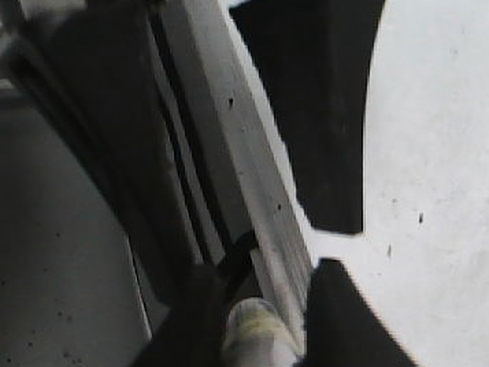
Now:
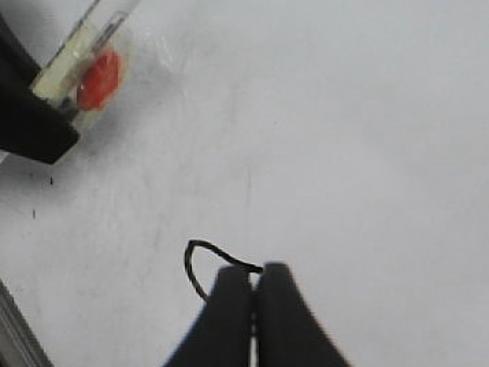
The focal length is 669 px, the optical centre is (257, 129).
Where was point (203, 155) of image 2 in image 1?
out of view
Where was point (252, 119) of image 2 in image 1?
out of view
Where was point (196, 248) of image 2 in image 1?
out of view
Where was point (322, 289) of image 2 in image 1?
out of view
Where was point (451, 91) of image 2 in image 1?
out of view
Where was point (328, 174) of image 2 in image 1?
out of view
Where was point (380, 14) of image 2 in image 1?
out of view
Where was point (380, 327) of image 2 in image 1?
out of view
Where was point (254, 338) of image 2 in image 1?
on the gripper
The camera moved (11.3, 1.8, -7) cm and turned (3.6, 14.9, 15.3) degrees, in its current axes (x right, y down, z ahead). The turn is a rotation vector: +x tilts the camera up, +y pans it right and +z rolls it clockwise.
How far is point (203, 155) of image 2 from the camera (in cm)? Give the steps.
Same point in image 1: out of view, so can't triangulate
Depth by eye ≈ 32.8 cm
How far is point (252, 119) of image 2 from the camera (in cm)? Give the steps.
Same point in image 1: out of view, so can't triangulate
Depth by eye ≈ 32.4 cm
